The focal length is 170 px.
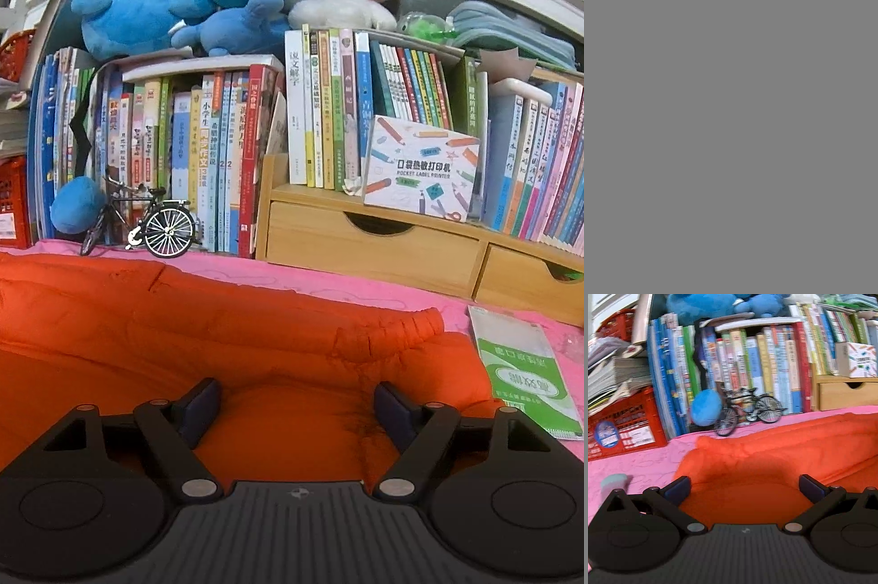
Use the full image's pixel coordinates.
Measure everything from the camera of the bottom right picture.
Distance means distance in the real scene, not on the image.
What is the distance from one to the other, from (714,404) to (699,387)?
6.1cm

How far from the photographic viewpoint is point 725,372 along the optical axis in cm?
35.6

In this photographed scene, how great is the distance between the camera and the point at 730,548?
0.159 feet

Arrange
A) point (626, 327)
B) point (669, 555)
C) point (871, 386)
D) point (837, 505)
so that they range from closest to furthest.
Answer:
point (669, 555), point (837, 505), point (626, 327), point (871, 386)

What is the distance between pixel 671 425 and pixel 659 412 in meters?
0.041

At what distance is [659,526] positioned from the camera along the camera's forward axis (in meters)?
0.058

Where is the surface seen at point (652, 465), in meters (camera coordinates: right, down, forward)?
(-0.156, 0.051, 0.294)

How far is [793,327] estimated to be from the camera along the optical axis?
0.300 meters

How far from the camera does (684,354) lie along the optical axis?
31.4 centimetres

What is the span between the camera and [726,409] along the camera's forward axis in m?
0.354

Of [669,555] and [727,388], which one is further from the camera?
[727,388]

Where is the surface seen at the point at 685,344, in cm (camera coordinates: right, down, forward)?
(-10.6, -20.3, 30.7)

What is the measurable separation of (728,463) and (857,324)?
54.7 centimetres

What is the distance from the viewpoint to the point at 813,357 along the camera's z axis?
1.212 ft

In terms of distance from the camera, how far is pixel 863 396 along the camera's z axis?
333 mm

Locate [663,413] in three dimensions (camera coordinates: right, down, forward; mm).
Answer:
(-156, -57, 350)

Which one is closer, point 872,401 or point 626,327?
point 626,327

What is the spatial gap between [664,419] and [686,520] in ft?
1.078

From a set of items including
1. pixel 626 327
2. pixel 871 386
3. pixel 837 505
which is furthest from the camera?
pixel 871 386

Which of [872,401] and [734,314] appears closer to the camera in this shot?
[734,314]

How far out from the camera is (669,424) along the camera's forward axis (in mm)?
364

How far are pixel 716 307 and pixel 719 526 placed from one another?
0.400 meters

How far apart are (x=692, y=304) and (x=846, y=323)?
0.426 meters
